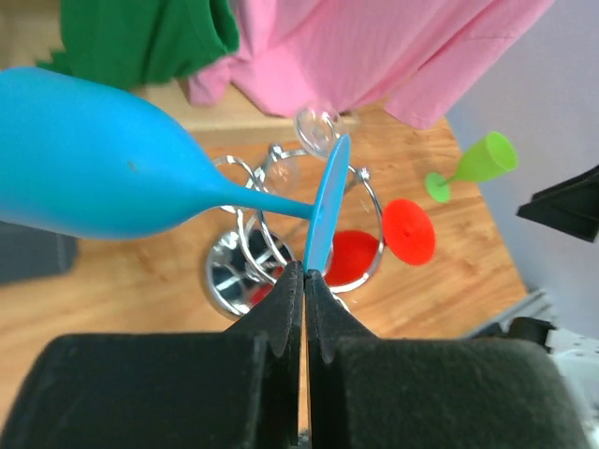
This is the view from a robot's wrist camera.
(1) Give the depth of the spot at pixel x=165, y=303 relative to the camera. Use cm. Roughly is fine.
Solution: 48 cm.
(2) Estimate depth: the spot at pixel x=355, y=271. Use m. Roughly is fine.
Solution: 0.44 m.
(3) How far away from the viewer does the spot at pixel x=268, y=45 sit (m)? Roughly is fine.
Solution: 0.65 m.
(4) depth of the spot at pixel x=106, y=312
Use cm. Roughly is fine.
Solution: 44 cm.
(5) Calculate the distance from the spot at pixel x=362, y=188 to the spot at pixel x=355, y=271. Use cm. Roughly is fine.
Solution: 30 cm.
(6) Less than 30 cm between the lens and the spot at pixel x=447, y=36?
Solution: No.
